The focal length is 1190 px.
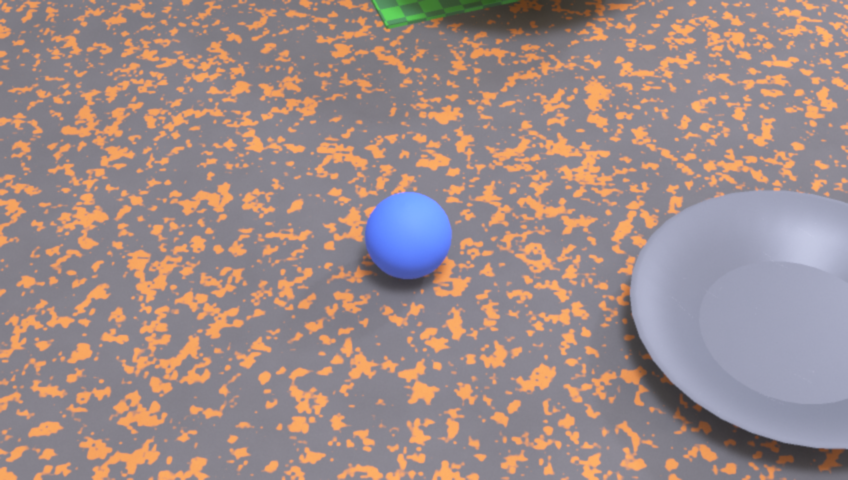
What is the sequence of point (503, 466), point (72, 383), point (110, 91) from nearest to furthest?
point (503, 466)
point (72, 383)
point (110, 91)

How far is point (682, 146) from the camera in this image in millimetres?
615

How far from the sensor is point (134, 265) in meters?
0.562

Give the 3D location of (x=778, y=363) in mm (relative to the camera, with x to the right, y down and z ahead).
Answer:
(153, 53, 511)

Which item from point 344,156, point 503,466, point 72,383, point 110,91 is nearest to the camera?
point 503,466

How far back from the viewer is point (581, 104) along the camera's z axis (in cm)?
63.9

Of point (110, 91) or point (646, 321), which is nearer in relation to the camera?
point (646, 321)

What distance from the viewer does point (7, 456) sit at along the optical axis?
1.603ft

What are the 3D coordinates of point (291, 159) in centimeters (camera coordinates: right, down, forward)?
(-6.8, -4.2, 61.2)

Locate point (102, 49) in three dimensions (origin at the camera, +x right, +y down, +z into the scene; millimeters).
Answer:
(-184, -109, 679)

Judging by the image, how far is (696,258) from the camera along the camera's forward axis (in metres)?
0.546

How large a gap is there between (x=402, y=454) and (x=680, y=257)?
0.524 ft

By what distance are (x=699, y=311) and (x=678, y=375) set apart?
0.169 ft

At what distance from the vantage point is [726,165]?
604mm

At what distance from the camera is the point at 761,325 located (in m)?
0.526

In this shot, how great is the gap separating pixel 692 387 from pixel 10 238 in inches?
12.95

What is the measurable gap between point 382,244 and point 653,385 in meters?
0.133

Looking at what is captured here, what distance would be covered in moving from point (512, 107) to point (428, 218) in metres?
0.133

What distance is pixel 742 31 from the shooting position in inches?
26.88

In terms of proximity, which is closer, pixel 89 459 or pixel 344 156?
pixel 89 459

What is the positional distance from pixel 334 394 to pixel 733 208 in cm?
20.8

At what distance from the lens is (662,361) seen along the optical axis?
0.494m

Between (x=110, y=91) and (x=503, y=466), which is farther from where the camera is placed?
(x=110, y=91)
